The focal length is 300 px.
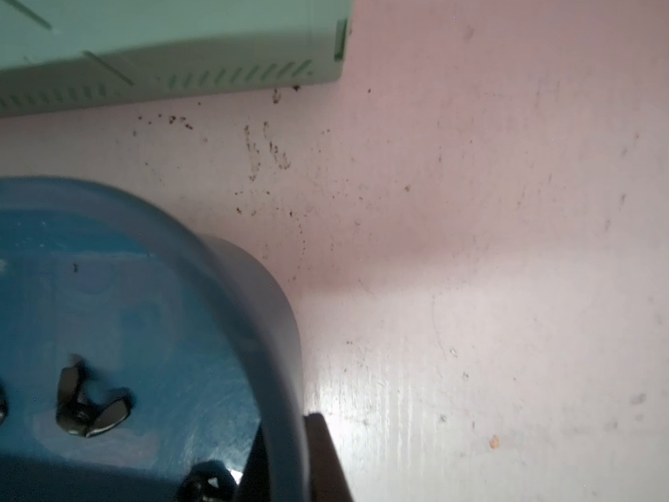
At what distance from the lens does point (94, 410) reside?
0.137 meters

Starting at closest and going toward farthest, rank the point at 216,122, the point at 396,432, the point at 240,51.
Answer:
the point at 240,51 → the point at 216,122 → the point at 396,432

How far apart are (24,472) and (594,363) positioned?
0.937ft

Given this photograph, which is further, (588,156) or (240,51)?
(588,156)

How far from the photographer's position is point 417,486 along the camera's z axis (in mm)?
155

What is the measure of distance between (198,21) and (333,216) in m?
0.080

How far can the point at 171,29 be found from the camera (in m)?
0.089

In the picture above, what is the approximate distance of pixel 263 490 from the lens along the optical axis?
6.2 cm

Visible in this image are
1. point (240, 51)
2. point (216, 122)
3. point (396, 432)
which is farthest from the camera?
point (396, 432)

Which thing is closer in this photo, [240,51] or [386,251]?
[240,51]

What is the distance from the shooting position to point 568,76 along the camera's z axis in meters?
0.136

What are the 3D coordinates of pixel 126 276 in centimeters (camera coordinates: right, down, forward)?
(-9.7, 1.1, 13.1)

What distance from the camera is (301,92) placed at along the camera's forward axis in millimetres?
131

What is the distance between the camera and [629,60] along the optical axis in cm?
13.6

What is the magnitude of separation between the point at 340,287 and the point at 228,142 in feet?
0.258

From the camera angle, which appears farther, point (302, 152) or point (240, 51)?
point (302, 152)

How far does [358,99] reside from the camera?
0.132 meters

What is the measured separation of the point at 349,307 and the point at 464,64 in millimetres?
106

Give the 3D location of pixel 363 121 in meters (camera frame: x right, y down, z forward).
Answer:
(0.011, -0.051, 0.133)

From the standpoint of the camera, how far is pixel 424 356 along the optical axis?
5.77 inches

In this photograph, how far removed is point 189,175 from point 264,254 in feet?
0.154

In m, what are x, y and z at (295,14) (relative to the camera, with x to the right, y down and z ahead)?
(-0.012, -0.063, 0.088)

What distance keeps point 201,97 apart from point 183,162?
1.07 inches
